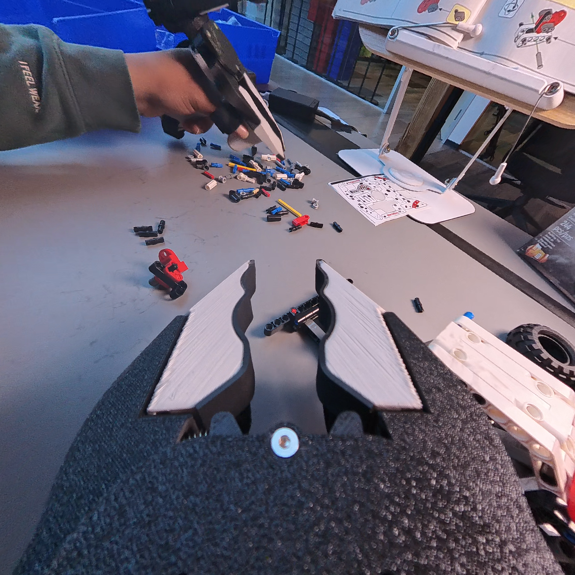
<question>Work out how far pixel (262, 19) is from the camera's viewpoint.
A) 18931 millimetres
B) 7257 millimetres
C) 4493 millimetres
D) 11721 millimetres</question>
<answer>C</answer>
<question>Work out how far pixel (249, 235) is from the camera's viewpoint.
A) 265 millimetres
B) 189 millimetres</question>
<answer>A</answer>
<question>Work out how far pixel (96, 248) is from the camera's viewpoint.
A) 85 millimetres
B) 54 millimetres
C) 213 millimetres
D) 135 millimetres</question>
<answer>C</answer>
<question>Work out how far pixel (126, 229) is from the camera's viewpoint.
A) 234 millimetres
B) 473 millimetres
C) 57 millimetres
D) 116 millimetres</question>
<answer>A</answer>
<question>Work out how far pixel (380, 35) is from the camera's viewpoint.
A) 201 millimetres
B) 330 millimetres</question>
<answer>B</answer>
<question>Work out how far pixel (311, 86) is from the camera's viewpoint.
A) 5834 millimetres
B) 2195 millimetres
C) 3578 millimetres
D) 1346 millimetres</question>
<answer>C</answer>
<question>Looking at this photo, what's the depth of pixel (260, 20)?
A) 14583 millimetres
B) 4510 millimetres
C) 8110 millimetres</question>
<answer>B</answer>
